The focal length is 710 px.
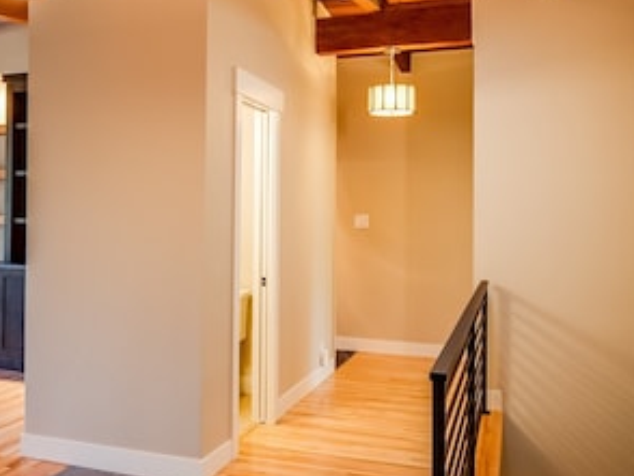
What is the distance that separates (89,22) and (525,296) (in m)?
3.10

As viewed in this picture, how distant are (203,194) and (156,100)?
1.90ft

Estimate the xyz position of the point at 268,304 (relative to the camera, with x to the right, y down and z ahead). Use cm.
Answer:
(-33, 44, 471)

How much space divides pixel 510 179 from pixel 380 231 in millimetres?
2548

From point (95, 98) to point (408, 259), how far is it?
3906 millimetres

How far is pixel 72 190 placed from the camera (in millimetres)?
3878

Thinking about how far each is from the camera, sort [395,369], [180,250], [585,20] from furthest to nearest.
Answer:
[395,369], [585,20], [180,250]

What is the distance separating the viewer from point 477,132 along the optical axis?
4.64 meters

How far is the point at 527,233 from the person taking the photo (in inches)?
179

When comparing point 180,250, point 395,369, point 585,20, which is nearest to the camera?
point 180,250

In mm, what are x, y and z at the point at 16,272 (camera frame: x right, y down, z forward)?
(-2659, 301, 6073)

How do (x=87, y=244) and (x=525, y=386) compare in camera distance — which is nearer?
(x=87, y=244)

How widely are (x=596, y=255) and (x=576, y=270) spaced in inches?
5.7

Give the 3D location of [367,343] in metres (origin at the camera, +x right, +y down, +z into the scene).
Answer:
(0.48, 1.03, 7.07)

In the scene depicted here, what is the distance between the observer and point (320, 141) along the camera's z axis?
562 centimetres

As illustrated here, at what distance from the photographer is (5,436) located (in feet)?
14.4

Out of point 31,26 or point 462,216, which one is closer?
point 31,26

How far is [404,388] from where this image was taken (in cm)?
568

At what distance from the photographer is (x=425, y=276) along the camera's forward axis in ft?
22.6

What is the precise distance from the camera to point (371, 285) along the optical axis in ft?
23.2

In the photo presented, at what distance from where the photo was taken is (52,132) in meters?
3.90

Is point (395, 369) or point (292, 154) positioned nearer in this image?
point (292, 154)

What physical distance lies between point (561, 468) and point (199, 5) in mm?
3515
